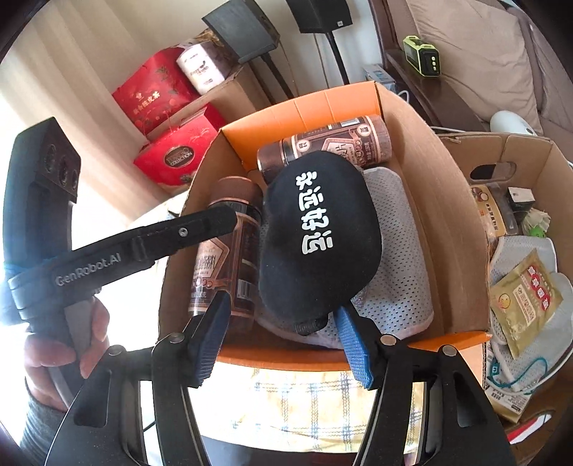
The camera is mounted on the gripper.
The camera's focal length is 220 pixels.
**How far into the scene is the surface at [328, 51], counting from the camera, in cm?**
I'd estimate 61.8 centimeters.

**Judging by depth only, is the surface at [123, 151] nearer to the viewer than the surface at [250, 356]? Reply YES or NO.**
NO

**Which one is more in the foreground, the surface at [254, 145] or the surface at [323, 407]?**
The surface at [323, 407] is closest.

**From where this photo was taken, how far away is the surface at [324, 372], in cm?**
Roughly 17.4 centimeters.

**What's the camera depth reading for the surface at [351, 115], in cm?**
The surface at [351, 115] sits about 25.8 centimeters away.

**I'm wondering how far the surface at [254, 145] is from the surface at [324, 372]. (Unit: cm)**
Somewhere around 30.9 centimeters.

